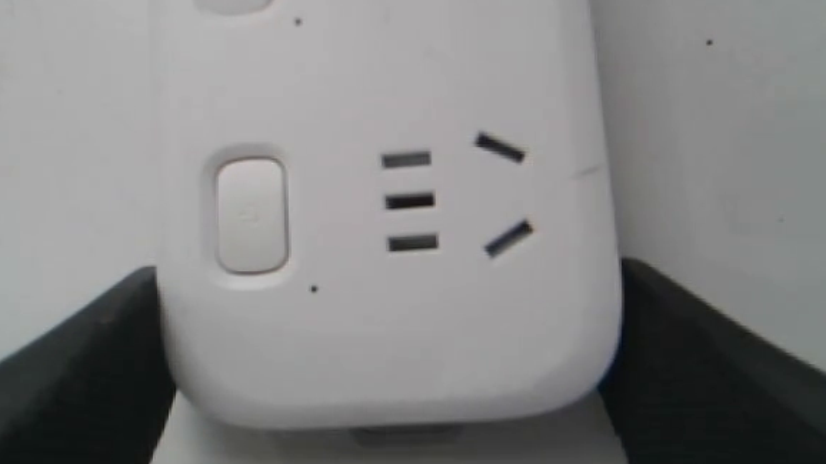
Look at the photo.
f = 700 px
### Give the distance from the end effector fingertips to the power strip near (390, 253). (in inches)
1.0in

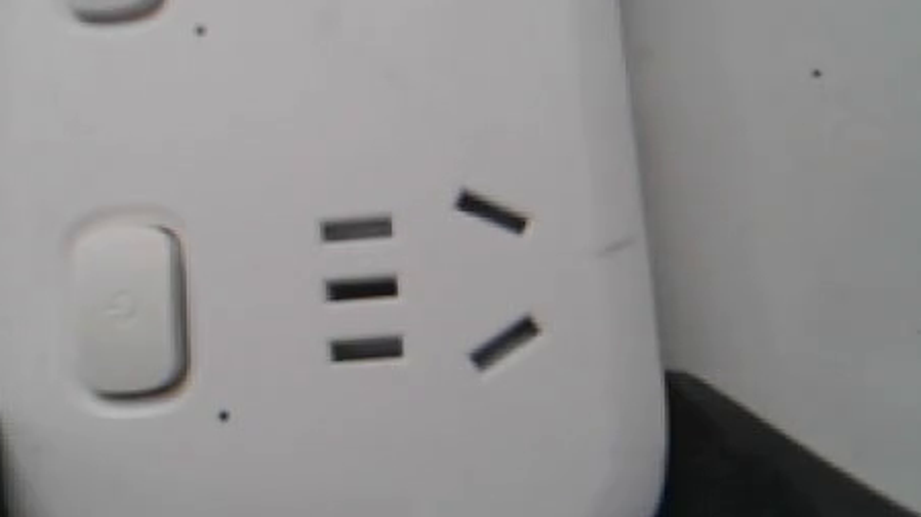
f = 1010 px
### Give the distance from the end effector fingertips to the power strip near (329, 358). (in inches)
1.1in

